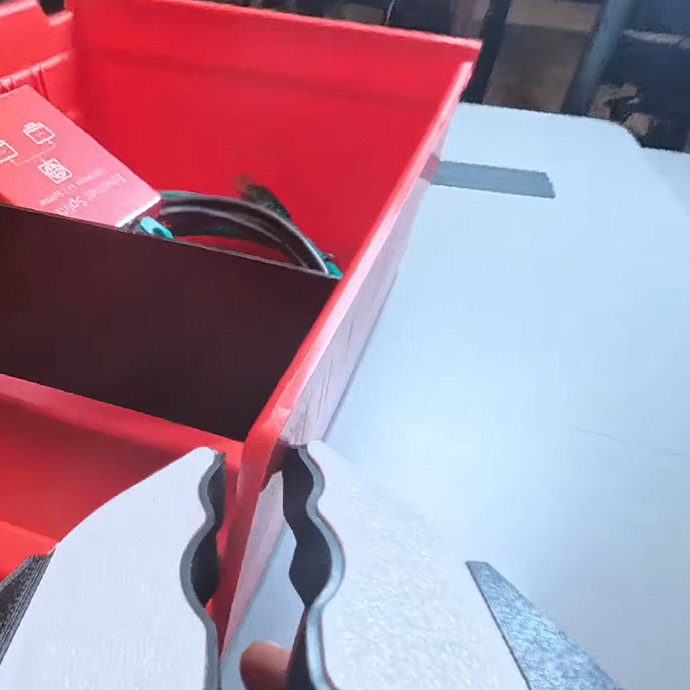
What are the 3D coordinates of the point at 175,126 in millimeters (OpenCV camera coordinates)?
(-94, -108, 346)

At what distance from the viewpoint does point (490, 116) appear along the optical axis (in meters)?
0.617

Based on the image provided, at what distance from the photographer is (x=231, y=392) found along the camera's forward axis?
0.206 m

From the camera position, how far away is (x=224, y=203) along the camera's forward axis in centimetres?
27.4

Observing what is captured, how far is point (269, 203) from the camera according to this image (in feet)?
1.080

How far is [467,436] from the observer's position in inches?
10.61

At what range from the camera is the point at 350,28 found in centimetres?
31.4

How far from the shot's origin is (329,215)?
0.349 metres

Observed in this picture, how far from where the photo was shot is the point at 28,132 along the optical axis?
24.0 centimetres
